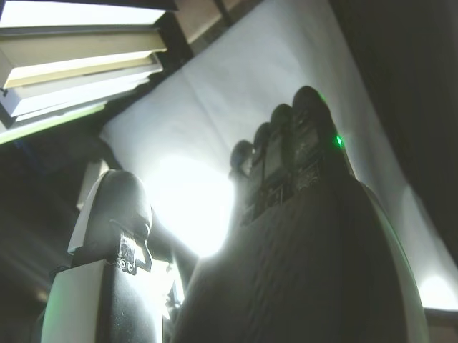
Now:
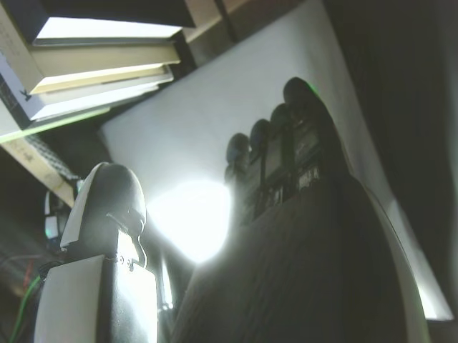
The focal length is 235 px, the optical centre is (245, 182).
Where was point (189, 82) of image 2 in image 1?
[184, 74]
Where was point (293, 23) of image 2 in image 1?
[287, 3]
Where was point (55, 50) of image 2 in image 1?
[25, 40]
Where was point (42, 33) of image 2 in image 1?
[5, 21]
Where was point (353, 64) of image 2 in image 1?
[356, 42]
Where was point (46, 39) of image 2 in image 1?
[12, 28]
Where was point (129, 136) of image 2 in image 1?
[130, 135]
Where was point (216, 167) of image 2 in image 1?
[218, 161]
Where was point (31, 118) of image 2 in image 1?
[11, 115]
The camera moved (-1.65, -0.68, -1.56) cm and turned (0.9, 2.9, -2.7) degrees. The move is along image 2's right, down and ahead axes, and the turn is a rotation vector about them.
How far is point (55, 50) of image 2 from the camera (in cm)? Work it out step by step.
In image 1: (25, 40)
Lens distortion: too large to triangulate
Depth by eye: about 16.0 cm
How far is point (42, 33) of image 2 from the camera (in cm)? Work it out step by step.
In image 1: (5, 21)
Lens distortion: too large to triangulate
Depth by eye: about 13.9 cm
